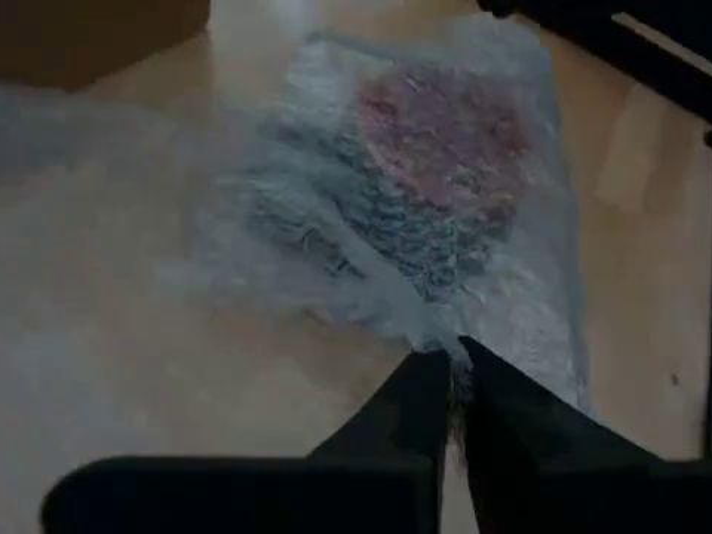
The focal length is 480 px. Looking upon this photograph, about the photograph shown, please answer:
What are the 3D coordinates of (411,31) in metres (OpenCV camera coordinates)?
(0.056, -0.234, 0.475)

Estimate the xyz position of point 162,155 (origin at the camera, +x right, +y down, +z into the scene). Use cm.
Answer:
(-12.0, -7.0, 31.3)

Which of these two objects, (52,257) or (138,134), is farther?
(138,134)

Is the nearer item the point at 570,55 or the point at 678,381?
the point at 678,381

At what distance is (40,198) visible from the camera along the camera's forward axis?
276 mm

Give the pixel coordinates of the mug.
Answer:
(427, 163)

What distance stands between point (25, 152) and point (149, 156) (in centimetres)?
6.3

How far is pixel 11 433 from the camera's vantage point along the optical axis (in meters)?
0.210

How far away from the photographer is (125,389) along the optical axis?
0.229 meters

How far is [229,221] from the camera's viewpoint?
29.4 centimetres

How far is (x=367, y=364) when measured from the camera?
0.262m

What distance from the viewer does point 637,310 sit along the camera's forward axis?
331 millimetres

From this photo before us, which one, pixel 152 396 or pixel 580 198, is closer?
pixel 152 396

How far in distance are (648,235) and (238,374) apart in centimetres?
34.7

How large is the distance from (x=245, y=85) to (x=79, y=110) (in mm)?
111

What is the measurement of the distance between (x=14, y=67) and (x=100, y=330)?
0.516 ft

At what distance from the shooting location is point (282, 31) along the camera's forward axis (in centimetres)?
42.0

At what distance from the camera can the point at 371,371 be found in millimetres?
260
